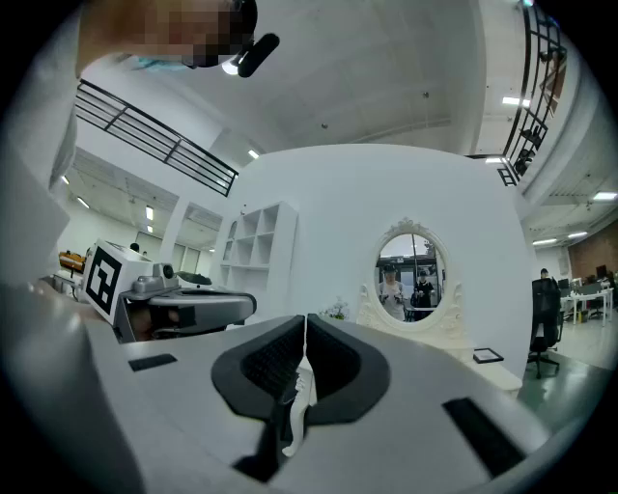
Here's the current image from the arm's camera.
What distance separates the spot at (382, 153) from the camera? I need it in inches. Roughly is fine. Roughly 45 in
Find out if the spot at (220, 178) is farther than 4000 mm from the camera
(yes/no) No
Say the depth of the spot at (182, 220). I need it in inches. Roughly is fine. Roughly 82 in
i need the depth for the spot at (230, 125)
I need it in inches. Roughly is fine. Roughly 120 in
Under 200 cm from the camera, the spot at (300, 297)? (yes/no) Yes
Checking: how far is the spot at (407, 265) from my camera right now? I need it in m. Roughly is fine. Roughly 0.82 m
